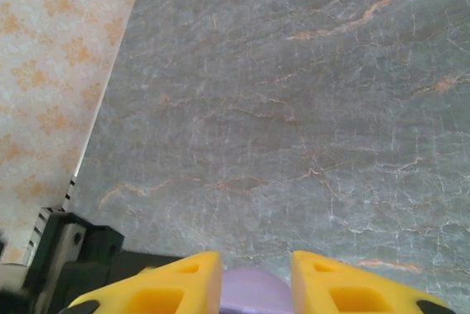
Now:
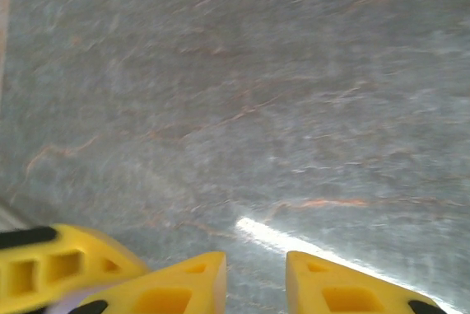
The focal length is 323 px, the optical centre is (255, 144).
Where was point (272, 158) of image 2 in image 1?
[332, 217]
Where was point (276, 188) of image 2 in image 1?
[333, 245]
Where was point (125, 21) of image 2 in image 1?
[211, 86]
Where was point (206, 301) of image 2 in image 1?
on the gripper
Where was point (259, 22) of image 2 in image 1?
[330, 99]
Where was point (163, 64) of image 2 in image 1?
[240, 125]
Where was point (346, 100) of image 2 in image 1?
[405, 173]
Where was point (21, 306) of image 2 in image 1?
moved
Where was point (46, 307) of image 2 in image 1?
hidden
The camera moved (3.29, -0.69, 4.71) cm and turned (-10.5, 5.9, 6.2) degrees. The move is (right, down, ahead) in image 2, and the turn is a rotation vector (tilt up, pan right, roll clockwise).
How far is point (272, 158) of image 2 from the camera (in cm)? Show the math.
In image 1: (332, 217)
Lens distortion: small
Without the rotation = (332, 217) rotated by (10.5, -5.9, -6.2) degrees = (300, 149)
Disparity in x = 300 - 272 = 28 px
Pixels from centre = 300 - 255 = 45 px
Depth = (focal length * move right - pixels from centre * move ahead) / disparity = (323 * 3.29 - 45 * 4.71) / 28 = (1062.67 - 211.95) / 28 = 850.72 / 28 = 30.4 cm
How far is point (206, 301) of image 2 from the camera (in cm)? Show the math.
In image 1: it moves with the camera, so can't triangulate
Depth by eye ≈ 6.3 cm
